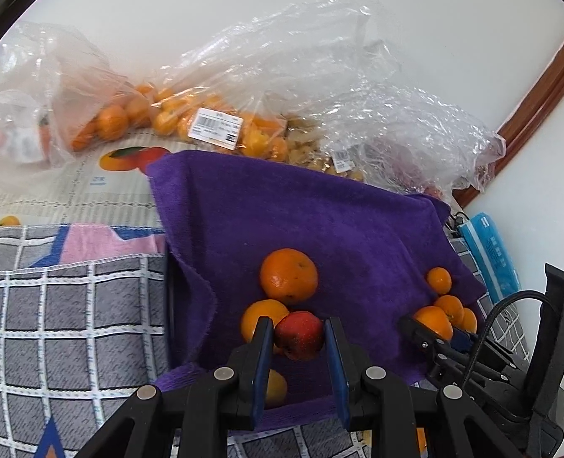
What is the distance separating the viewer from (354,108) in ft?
0.94

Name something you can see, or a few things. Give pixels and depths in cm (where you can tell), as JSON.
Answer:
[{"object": "purple towel", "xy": [303, 228], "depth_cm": 24.4}, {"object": "small red fruit", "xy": [299, 335], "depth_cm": 11.0}, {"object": "small yellowish fruit", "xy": [276, 387], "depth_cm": 12.2}, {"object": "grey checked cloth", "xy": [65, 312]}]

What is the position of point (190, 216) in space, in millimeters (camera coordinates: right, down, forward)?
(-67, -10, 179)

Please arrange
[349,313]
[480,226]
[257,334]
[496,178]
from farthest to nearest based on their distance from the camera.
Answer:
[496,178]
[480,226]
[349,313]
[257,334]

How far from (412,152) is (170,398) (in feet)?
1.14

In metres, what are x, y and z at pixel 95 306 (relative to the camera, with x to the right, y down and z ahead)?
(-0.124, 0.046, 0.131)

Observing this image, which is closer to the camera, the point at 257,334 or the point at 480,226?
the point at 257,334

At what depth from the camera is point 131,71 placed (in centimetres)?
25.2

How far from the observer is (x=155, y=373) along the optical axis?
12.3cm

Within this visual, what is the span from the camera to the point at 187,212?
6.79 inches

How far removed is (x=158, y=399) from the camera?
0.06 m

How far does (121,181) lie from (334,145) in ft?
0.76

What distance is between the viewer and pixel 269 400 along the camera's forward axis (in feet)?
0.38

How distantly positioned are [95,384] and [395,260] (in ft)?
0.97

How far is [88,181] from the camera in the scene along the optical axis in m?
0.19

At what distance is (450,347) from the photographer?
0.465ft

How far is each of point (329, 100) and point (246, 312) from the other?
0.27 metres

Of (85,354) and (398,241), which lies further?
(398,241)
